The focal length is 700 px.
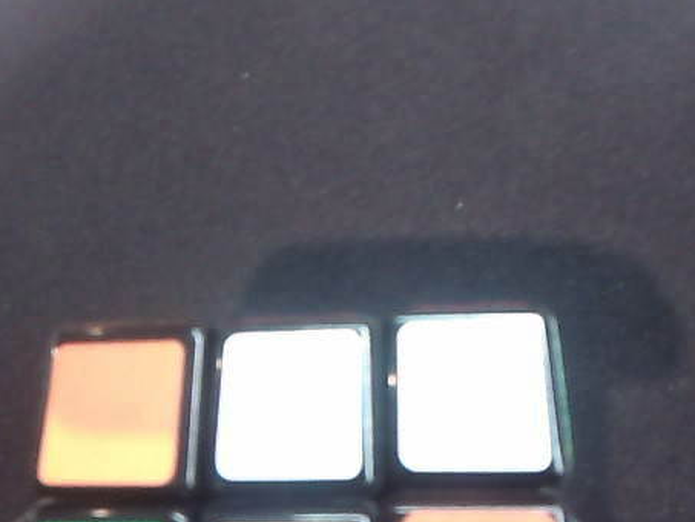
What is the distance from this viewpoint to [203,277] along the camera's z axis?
0.144m

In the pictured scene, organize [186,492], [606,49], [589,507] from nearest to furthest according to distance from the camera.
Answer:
[186,492] < [589,507] < [606,49]

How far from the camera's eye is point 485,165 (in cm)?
14.3

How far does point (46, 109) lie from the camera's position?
16.2cm

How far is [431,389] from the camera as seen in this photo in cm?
8.1

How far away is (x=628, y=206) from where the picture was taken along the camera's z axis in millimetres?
136

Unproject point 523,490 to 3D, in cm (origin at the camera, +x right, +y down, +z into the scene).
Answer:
(1.9, 2.5, 7.7)

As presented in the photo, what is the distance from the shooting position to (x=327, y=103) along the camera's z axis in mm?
152

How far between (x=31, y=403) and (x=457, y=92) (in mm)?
108

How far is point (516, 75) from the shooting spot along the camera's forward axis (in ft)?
0.484

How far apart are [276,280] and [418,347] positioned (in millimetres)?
64

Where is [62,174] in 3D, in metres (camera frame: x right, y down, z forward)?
(-0.063, -0.019, 0.156)

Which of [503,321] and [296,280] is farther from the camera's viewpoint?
[296,280]

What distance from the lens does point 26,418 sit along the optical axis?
14.1cm

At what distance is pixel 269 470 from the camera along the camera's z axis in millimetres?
79

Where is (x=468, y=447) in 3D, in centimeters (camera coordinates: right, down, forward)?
(1.3, 2.1, 7.8)

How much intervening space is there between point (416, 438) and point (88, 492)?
1.46 inches

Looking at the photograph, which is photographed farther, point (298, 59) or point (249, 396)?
point (298, 59)

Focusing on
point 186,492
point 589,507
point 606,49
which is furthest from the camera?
point 606,49

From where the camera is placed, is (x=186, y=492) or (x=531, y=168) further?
(x=531, y=168)

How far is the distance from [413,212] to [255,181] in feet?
0.114

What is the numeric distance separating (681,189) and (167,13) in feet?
0.397
